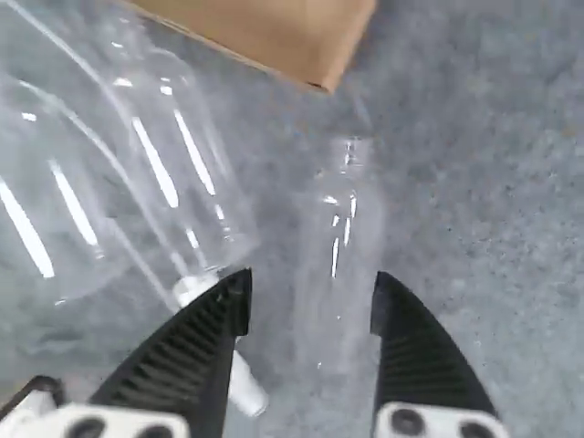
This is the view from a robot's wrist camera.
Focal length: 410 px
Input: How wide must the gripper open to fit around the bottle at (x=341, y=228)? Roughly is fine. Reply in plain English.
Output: My estimate is 0.04m.
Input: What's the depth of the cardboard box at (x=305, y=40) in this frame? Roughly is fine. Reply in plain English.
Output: 0.19m or so.
